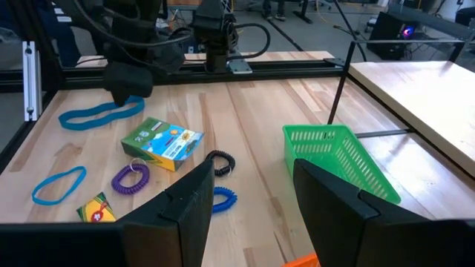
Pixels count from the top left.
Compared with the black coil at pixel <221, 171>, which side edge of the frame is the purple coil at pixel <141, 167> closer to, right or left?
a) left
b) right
a
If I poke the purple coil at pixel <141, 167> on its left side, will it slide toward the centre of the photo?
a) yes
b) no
a
